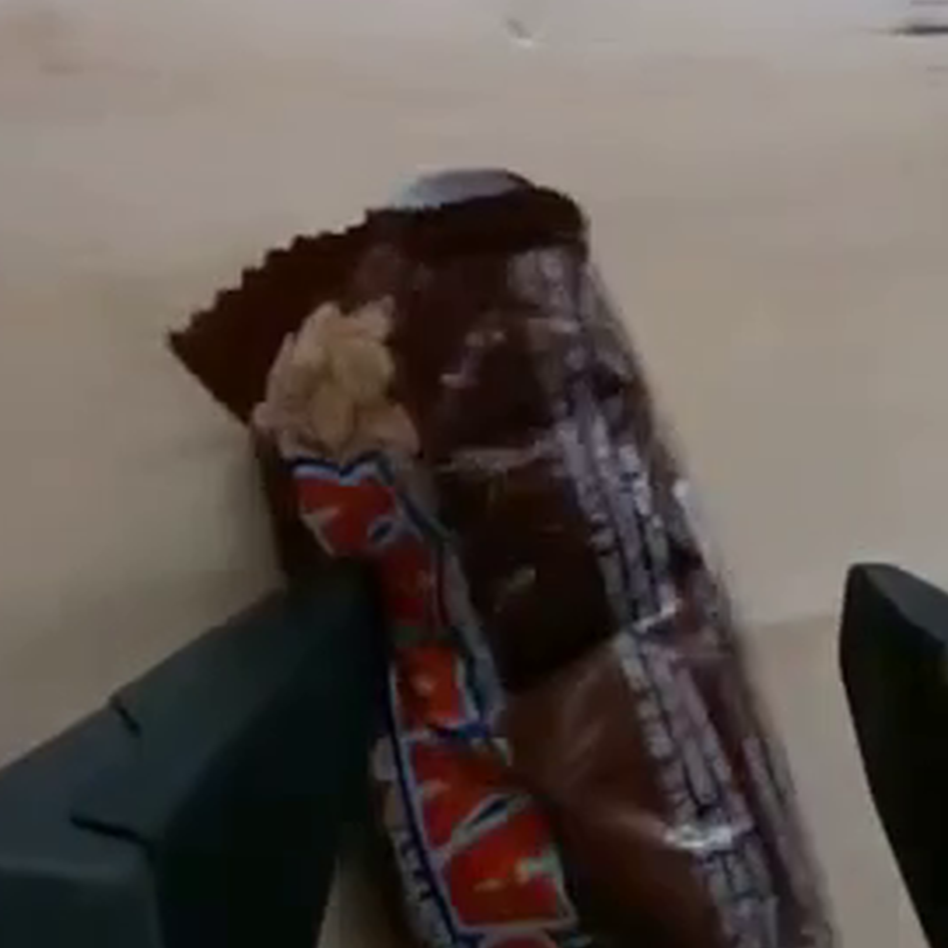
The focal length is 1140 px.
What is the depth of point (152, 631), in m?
0.104
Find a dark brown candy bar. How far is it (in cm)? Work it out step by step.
Location: (561, 540)
Edge pixels: (390, 712), (719, 585)
Size in pixels = sqrt((719 - 390)**2 + (712 - 585)**2) = 353 px
Actual size ~ 3.0 cm
Depth = focal length * actual size / size in pixels = 1140 * 3.0 / 353 = 9.7 cm
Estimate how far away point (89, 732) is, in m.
0.071
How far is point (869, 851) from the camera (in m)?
0.126
